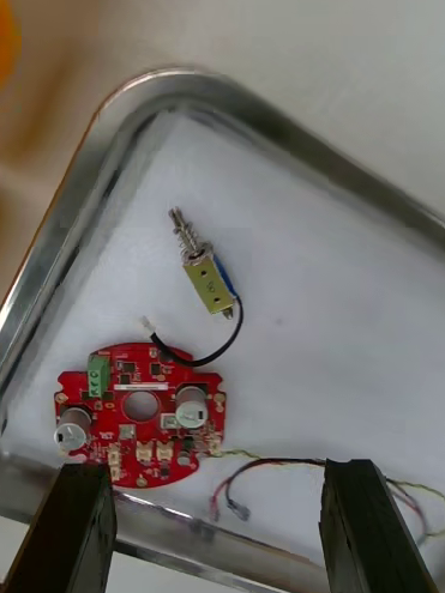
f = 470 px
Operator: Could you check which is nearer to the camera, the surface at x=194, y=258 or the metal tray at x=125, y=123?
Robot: the metal tray at x=125, y=123
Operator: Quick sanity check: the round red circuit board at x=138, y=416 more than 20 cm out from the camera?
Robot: yes
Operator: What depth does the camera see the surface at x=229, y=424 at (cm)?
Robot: 28.1 cm
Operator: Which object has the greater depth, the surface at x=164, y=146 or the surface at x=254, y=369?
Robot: the surface at x=254, y=369
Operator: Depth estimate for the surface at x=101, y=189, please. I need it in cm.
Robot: 19.5 cm
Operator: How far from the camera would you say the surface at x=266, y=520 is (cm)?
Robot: 32.6 cm
